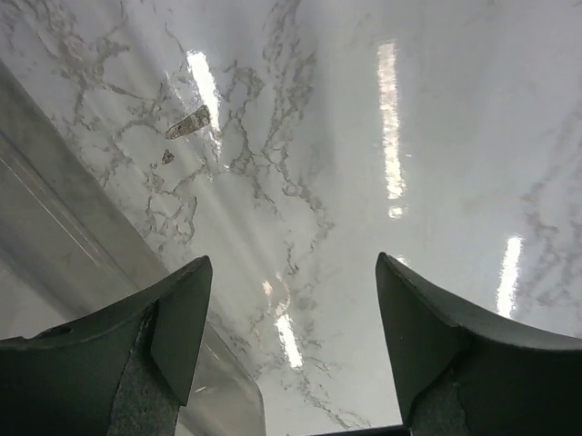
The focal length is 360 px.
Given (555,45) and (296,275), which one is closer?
(555,45)

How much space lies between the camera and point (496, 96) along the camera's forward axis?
167 millimetres

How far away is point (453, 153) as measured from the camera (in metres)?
0.182

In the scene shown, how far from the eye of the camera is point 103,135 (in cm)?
17.4

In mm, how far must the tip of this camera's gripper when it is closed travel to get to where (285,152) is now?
61

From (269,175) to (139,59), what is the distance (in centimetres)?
7.9

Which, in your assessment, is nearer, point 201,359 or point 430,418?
point 430,418

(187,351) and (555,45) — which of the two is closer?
(187,351)

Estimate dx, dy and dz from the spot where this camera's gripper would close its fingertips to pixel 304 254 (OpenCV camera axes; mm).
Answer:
(6, 3, 66)

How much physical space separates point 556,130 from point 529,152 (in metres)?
0.015

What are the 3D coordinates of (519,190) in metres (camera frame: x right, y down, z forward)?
(0.123, -0.016, 0.194)

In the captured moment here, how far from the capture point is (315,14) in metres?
0.148

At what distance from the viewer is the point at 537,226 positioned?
0.207m

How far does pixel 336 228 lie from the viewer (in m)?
0.205

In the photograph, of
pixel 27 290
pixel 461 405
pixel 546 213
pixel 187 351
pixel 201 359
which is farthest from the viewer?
pixel 201 359

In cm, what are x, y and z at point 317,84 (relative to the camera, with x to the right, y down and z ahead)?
(1.0, -6.2, 16.3)

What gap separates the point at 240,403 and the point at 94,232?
18.5 centimetres

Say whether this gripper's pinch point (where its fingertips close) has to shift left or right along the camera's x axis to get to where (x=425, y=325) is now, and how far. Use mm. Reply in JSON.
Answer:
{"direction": "right", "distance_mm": 35}

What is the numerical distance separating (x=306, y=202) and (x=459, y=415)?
0.444 feet

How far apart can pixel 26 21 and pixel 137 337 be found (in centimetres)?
14.9

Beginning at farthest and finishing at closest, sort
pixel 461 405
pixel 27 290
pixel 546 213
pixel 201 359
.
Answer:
1. pixel 201 359
2. pixel 27 290
3. pixel 546 213
4. pixel 461 405

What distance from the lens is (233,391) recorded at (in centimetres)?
28.6

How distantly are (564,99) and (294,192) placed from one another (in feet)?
0.454

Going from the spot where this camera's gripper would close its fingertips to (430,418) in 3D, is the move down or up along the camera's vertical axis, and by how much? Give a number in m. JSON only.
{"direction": "down", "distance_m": 0.031}

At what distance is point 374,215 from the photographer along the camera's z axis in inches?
7.93

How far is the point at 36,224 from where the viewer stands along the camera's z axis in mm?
200

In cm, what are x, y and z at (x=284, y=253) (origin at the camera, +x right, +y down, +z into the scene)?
(-0.7, 2.1, 21.4)
